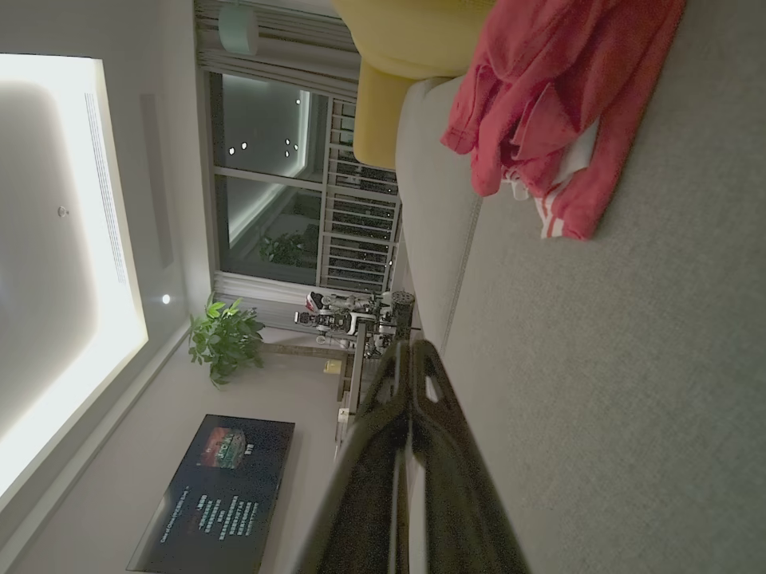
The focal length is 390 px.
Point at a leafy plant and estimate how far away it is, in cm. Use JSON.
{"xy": [226, 340], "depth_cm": 368.1}
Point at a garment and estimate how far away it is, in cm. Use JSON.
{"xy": [559, 76], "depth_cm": 19.0}
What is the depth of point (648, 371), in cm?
17.0
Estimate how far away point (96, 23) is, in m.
2.347
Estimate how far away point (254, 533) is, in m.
2.492
